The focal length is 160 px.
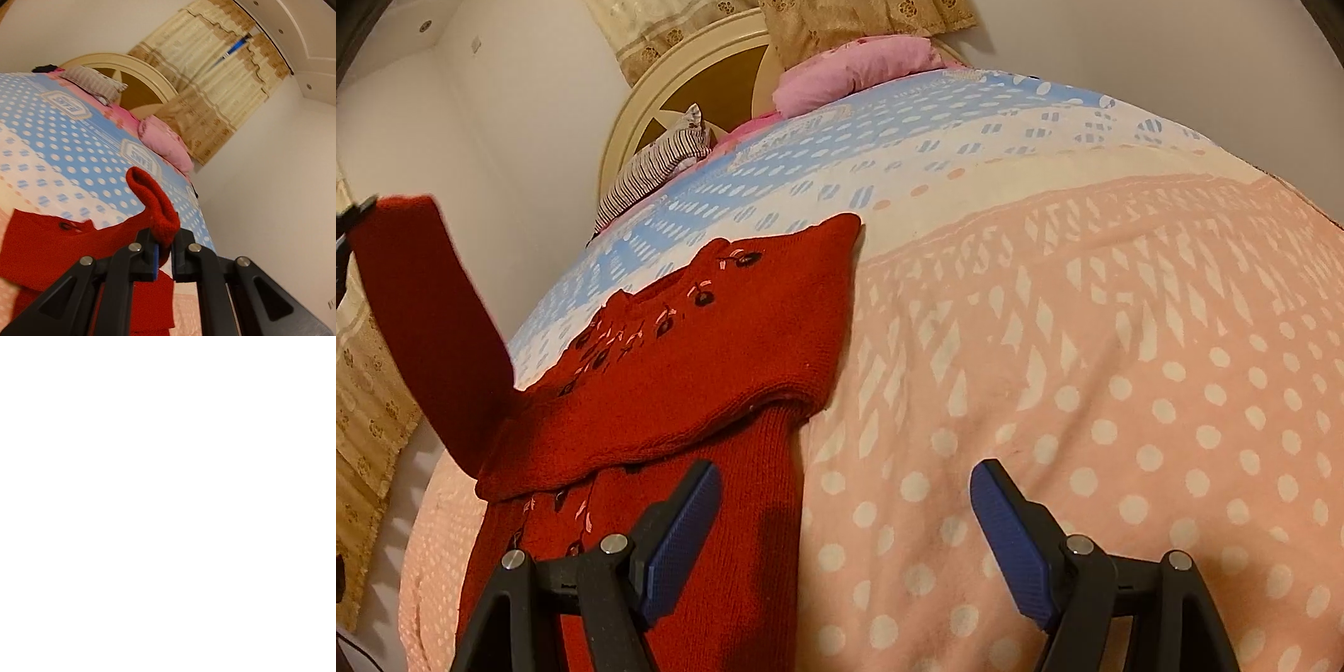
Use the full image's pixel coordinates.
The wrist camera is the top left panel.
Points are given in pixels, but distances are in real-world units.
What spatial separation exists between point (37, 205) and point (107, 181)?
0.277m

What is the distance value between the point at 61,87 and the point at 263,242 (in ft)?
6.908

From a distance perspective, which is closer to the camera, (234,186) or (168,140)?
(168,140)

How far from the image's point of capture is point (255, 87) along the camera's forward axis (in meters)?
1.511

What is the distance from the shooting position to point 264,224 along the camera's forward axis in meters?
1.283

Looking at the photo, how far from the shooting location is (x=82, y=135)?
23.70 inches

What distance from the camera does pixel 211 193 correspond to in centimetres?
213.8

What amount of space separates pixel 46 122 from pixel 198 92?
1.420 m

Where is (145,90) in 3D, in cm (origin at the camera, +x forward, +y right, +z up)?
(143.8, -22.3, 77.4)

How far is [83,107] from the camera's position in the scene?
821 mm

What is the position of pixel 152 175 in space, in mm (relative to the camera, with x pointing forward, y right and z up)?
(835, -81, -37)

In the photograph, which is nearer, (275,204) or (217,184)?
(275,204)

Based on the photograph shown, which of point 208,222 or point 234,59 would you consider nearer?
point 234,59

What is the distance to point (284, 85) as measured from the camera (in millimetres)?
1471

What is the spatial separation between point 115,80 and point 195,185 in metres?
1.561

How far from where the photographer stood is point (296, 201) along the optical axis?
1.121 m

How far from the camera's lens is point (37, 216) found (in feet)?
0.755
